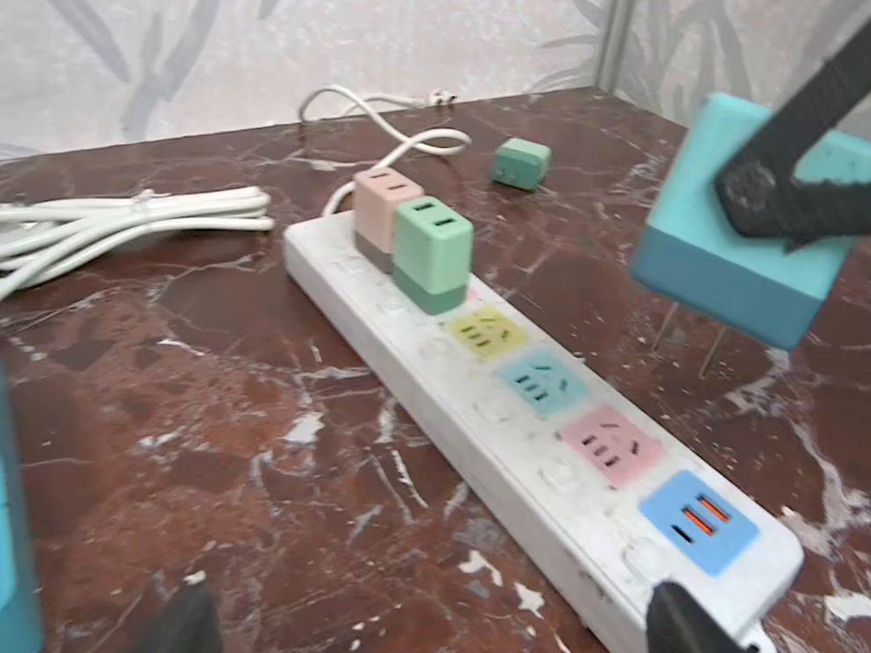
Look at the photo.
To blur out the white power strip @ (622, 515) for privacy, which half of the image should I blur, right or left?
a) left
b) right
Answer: b) right
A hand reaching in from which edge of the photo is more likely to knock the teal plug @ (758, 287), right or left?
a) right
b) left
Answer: a) right
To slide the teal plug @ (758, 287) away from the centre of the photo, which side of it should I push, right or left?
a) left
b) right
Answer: a) left
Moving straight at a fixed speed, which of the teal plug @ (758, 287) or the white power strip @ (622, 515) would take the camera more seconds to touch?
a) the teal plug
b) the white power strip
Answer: b) the white power strip
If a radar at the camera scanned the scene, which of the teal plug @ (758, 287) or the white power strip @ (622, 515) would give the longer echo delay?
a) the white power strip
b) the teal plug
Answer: a) the white power strip
